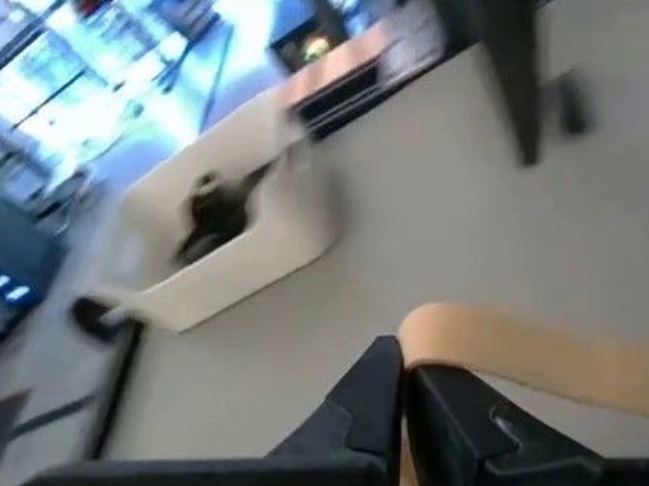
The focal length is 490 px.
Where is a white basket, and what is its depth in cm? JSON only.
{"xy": [168, 295], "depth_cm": 37.7}
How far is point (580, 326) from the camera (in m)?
0.236
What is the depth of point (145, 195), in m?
0.467
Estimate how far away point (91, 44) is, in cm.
366.9
